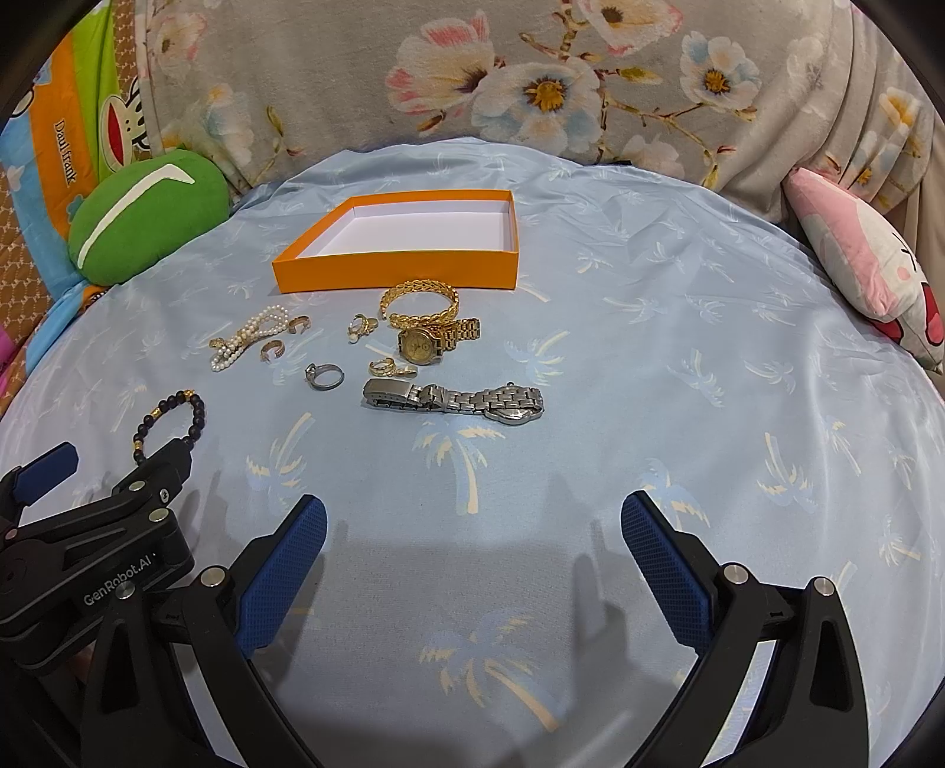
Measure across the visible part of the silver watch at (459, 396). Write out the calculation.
True size ≈ 9.2 cm
Edge pixels: (365, 384), (543, 408)
Size in the image = √((543 - 365)² + (408 - 384)²) = 180 px
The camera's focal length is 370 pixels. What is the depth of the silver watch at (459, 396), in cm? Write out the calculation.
Depth = focal length · true size / size in the image = 370 · 9.2 / 180 = 18.9 cm
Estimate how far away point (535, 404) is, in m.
0.18
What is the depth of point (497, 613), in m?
0.12
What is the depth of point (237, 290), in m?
0.30
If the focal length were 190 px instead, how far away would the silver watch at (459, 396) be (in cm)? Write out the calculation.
Depth = focal length · true size / size in the image = 190 · 9.2 / 180 = 9.7 cm
